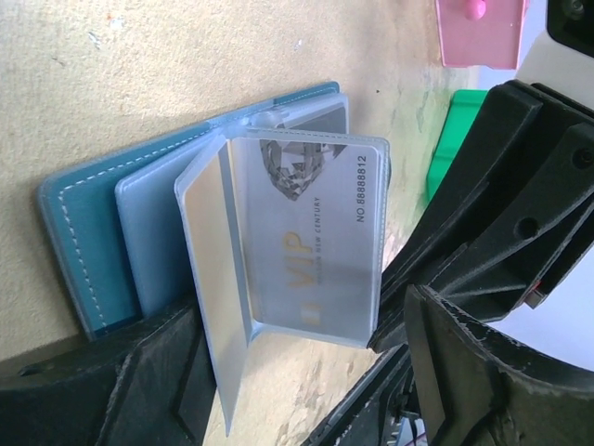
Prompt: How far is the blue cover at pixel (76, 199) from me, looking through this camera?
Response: Looks like 9.4 centimetres.

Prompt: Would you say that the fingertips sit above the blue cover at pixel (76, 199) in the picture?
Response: No.

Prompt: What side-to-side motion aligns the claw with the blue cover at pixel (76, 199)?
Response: About 5.5 centimetres left.

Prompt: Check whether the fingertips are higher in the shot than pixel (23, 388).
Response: Yes.

